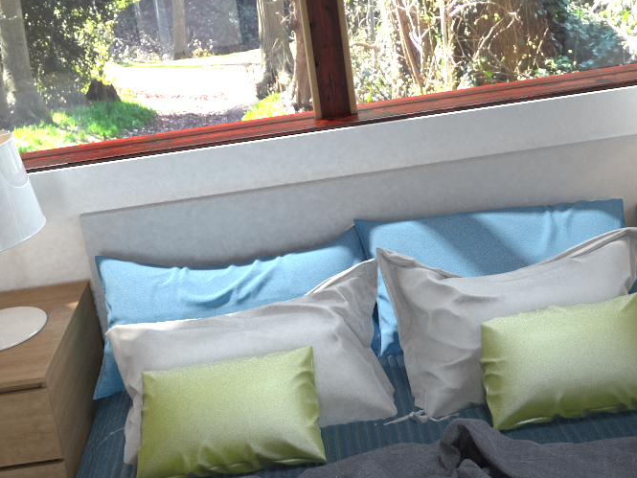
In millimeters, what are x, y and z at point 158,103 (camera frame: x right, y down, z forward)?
(-543, -457, 2788)

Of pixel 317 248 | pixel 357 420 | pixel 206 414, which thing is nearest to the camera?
pixel 206 414

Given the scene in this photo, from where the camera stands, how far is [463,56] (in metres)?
2.79

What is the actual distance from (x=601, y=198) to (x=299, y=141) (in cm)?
103

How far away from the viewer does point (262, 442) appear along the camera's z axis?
211cm

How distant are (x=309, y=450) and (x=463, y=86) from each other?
1359 millimetres

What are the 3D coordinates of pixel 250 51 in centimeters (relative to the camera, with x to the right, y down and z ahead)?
(-23, -63, 274)

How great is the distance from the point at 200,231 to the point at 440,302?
872 mm

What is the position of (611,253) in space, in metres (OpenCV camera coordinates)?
(0.84, 0.04, 2.44)

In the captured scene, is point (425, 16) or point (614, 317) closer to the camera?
point (614, 317)

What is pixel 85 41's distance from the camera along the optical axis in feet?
8.84

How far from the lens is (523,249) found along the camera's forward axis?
263 cm

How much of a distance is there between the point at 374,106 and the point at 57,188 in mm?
1095

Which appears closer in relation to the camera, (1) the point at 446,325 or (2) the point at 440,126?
(1) the point at 446,325

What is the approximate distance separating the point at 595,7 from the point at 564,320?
116 cm

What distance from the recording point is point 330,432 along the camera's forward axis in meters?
2.26

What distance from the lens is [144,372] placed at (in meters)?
2.32

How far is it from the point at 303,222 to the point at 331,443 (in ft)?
2.69

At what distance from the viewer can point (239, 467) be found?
2.12m

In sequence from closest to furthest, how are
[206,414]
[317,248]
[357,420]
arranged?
[206,414]
[357,420]
[317,248]

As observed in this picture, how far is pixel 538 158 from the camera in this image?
9.05 ft

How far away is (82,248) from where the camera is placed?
282 cm

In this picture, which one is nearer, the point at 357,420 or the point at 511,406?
the point at 511,406
